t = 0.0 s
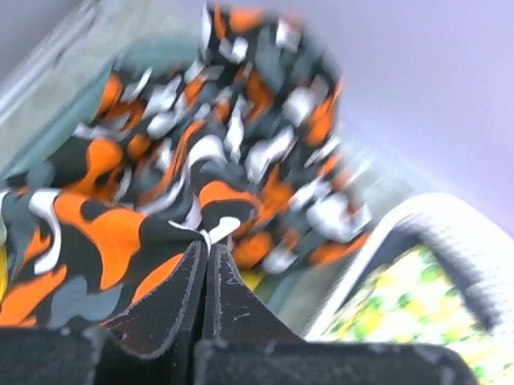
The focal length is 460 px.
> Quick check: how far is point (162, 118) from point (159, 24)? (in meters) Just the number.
0.138
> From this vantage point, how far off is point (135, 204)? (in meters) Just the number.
0.417
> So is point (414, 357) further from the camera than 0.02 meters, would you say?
yes
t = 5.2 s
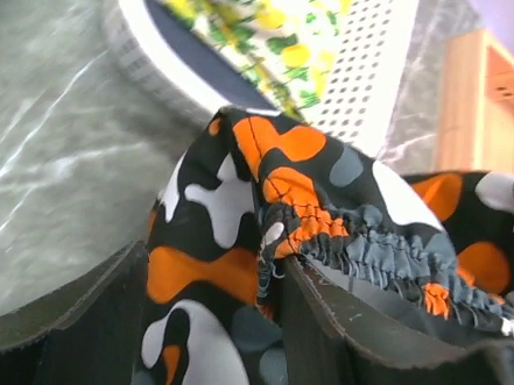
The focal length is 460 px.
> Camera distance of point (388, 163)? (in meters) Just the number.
0.519
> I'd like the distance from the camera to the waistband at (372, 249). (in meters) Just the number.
0.143
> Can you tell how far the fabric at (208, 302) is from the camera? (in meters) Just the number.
0.168
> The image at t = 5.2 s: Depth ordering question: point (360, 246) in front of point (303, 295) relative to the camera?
no
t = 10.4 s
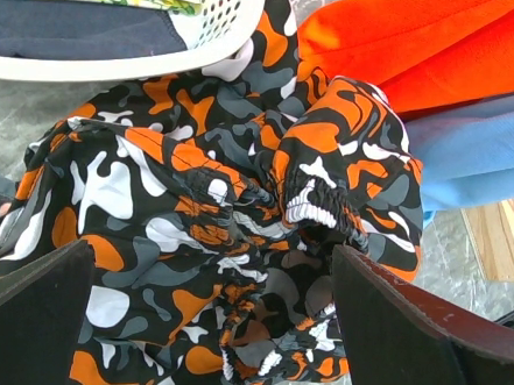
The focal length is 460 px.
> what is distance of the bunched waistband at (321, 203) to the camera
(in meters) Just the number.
0.224
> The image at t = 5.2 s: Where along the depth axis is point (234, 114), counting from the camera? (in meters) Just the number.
0.171
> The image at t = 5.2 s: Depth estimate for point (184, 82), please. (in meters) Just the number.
0.251
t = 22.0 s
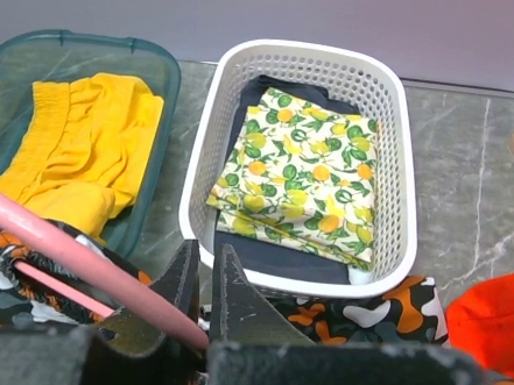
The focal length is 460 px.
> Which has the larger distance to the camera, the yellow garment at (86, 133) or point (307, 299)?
yellow garment at (86, 133)
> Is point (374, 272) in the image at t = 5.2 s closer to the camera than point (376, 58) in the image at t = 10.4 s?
yes
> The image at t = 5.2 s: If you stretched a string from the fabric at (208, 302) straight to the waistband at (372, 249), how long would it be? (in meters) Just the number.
0.063
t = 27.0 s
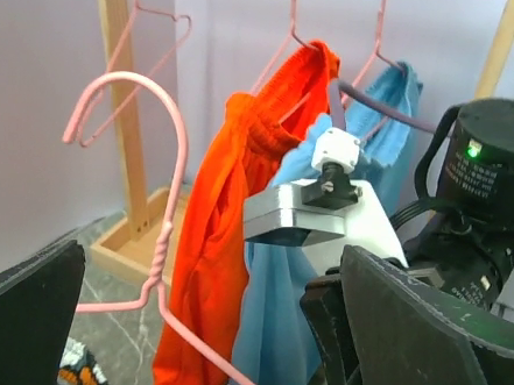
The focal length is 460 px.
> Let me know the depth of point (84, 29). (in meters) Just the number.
0.778
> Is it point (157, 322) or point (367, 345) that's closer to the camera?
point (367, 345)
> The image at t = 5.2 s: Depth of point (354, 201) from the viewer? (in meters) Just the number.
0.154
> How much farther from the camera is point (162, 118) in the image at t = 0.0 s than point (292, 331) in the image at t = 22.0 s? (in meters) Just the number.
0.368
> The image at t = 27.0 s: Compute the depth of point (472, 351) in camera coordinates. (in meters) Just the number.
0.070
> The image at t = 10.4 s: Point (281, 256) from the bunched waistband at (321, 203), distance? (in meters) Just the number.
0.183
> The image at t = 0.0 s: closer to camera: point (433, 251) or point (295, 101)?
point (295, 101)
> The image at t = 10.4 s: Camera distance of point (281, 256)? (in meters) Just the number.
0.400
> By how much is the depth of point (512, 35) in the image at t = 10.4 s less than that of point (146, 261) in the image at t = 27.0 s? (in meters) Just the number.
0.571
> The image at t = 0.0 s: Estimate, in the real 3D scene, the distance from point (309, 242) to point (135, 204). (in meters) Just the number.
0.164
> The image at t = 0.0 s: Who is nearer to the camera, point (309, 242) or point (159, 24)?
point (309, 242)
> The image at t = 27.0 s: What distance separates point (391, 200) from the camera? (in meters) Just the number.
0.629
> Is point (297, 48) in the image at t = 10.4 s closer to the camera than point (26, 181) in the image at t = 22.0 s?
yes
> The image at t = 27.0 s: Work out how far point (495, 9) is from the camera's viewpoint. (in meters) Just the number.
0.656
